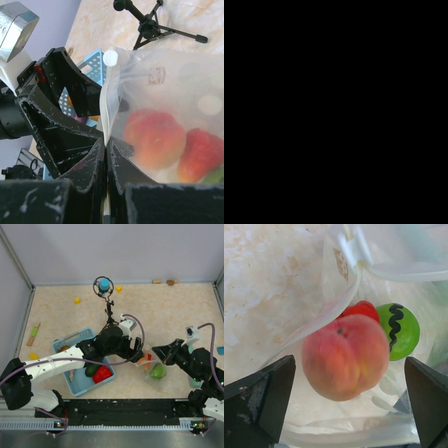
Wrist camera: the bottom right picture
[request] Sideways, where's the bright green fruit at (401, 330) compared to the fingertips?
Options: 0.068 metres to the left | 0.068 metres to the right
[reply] 0.068 metres to the right
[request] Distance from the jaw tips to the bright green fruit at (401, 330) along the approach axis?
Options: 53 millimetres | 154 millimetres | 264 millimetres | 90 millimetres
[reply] 90 millimetres
